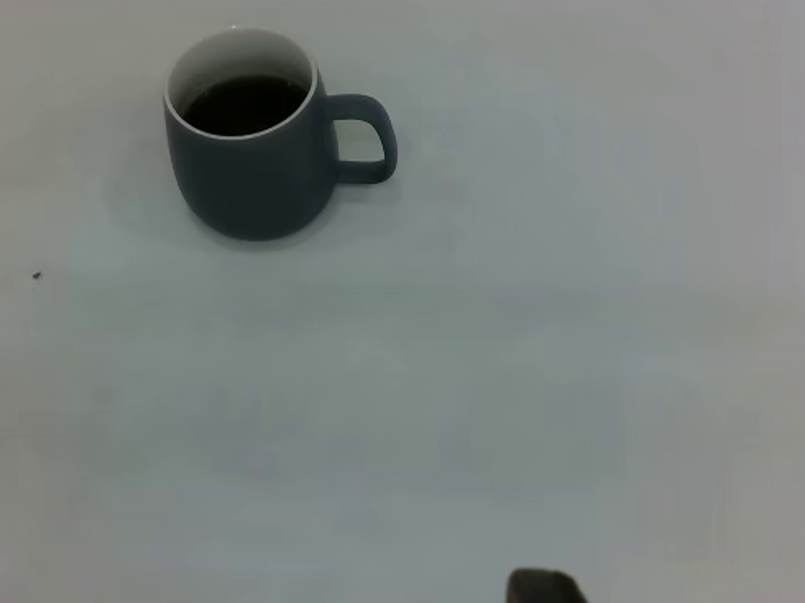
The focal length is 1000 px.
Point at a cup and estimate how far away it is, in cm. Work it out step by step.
Location: (258, 184)
Edge pixels: (216, 35), (318, 212)
Size in the image = sqrt((318 - 216)**2 + (212 - 35)**2) = 204 px
True size ~ 11.3 cm
Distance = focal length * true size / size in the image = 1000 * 11.3 / 204 = 55.4 cm
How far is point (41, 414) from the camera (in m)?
0.527
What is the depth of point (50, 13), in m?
0.672
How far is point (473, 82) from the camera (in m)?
0.627
